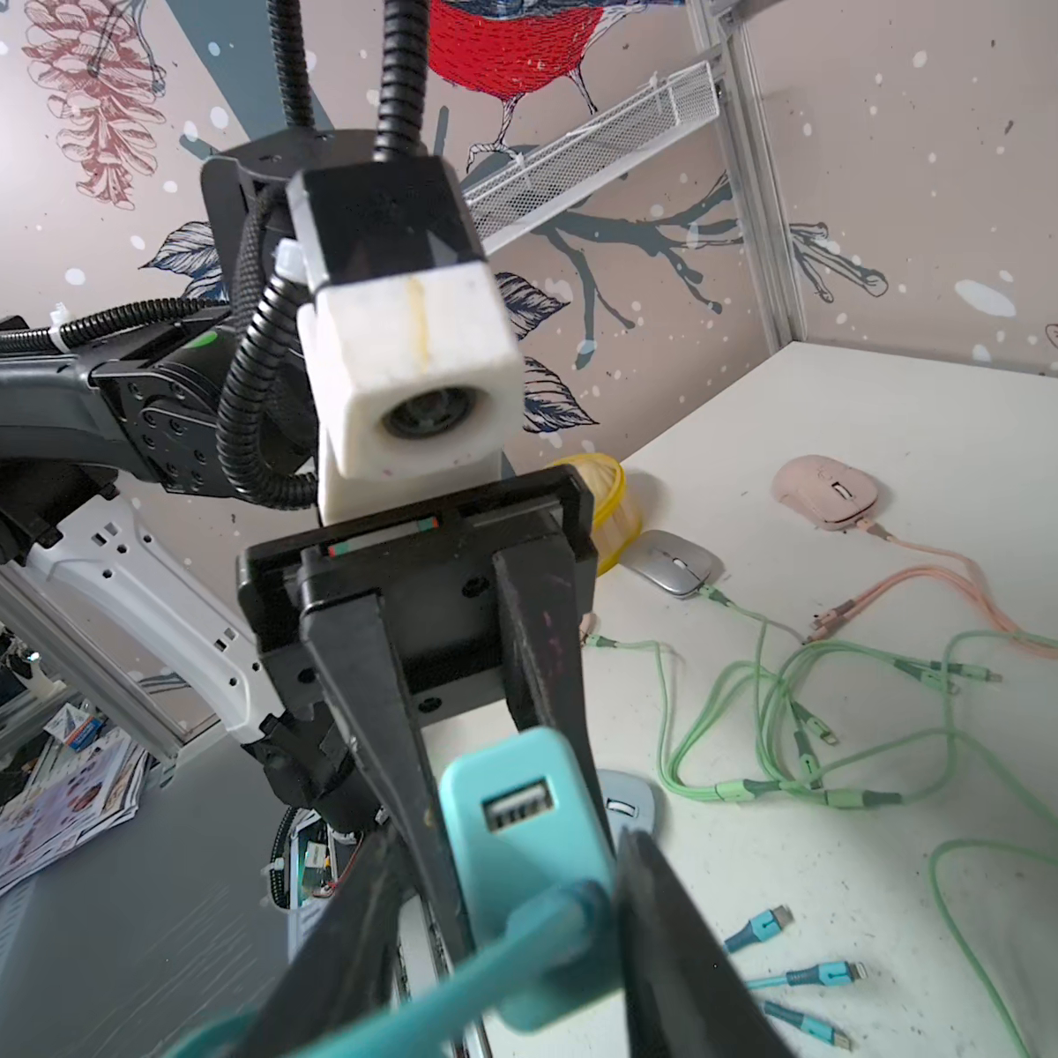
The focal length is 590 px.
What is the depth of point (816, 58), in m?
0.660
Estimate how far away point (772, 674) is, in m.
0.461
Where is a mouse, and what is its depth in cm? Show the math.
Pixel: (820, 487)
Opposite edges: (785, 464), (864, 515)
Apparent size = √((864 − 785)² + (515 − 464)²) = 94 px
True size ≈ 8.7 cm
Depth = focal length × true size / apparent size = 590 × 8.7 / 94 = 54.6 cm
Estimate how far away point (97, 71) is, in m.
0.561
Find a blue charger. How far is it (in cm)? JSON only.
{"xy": [520, 813], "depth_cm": 10.7}
